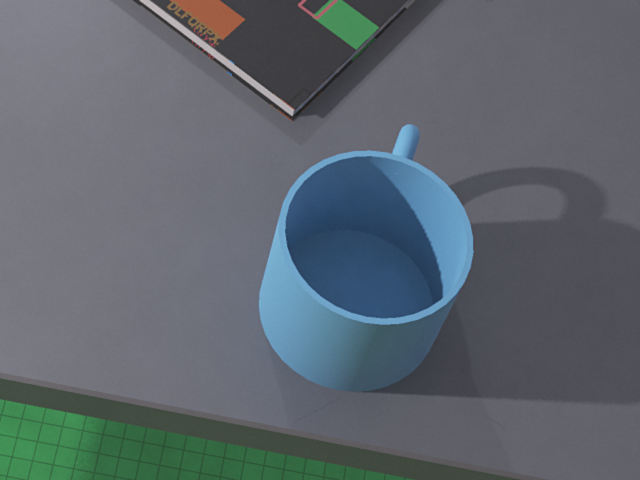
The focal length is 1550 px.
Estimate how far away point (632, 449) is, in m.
0.754
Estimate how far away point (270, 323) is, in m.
0.740
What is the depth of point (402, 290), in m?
0.772
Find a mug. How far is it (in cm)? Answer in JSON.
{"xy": [364, 265], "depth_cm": 77.6}
